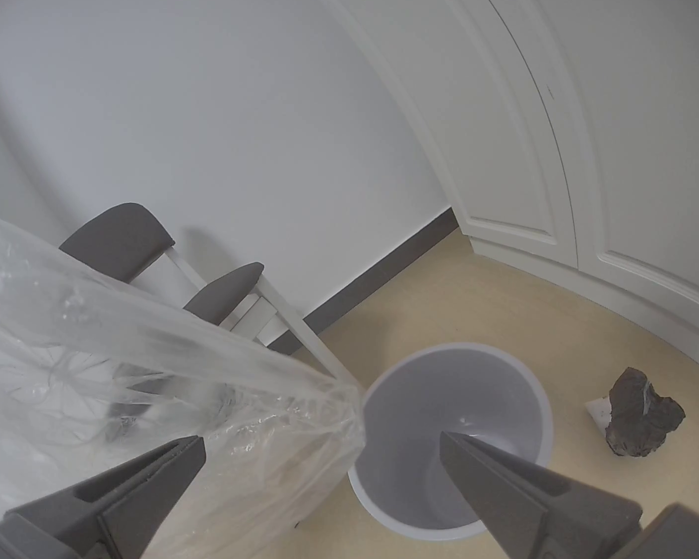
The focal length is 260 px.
Q1. What's the camera depth reading for the surface at (284,83)?
[1] 15.6 cm [2] 42.4 cm [3] 25.7 cm [4] 70.0 cm
A1. [4] 70.0 cm

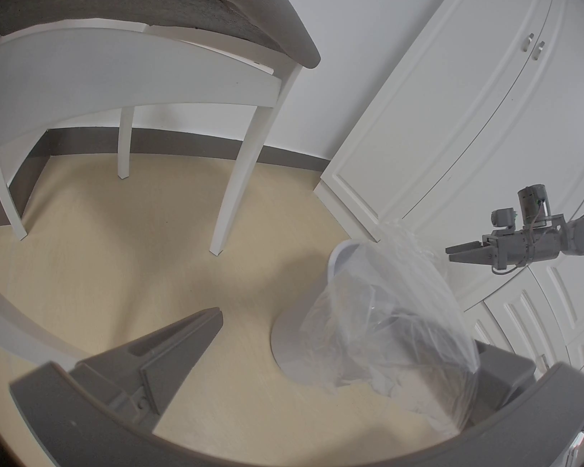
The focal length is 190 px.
Q2. What's the camera depth reading for the surface at (304,145)?
[1] 58.3 cm [2] 92.4 cm
A2. [2] 92.4 cm

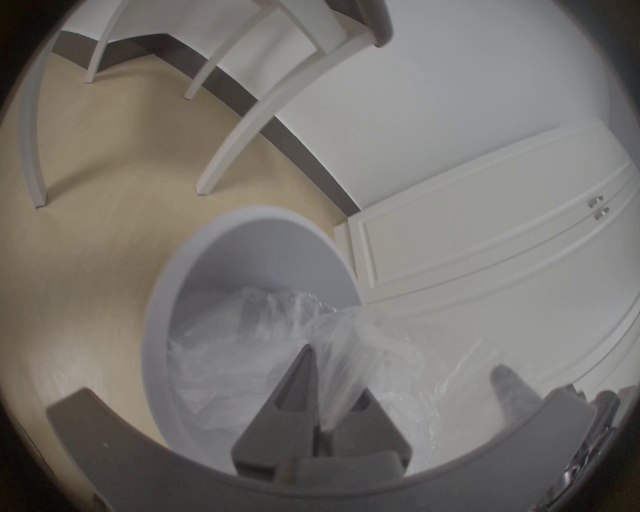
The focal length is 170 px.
Q3. What's the camera depth reading for the surface at (464,315)?
[1] 16.7 cm [2] 79.1 cm [3] 172.1 cm [4] 36.4 cm
A3. [4] 36.4 cm

